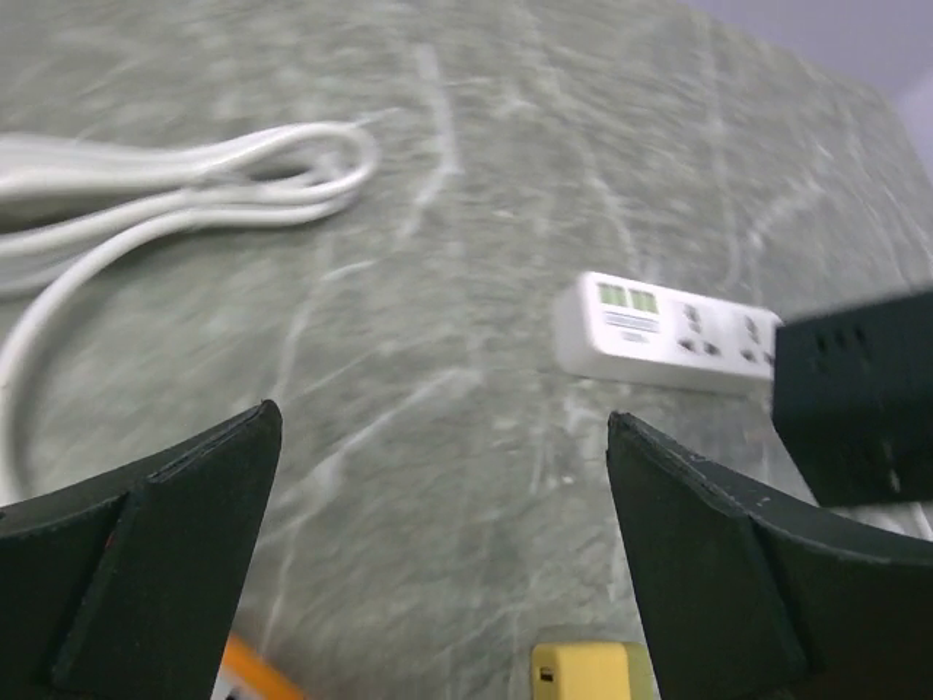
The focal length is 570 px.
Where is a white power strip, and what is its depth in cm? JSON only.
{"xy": [633, 331], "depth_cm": 30.4}
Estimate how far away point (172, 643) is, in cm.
9.6
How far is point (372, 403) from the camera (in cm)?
25.9
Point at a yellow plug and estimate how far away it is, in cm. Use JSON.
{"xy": [578, 670], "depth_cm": 22.5}
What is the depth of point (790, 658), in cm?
6.7
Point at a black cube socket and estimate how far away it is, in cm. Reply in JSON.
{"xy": [853, 368], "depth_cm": 19.9}
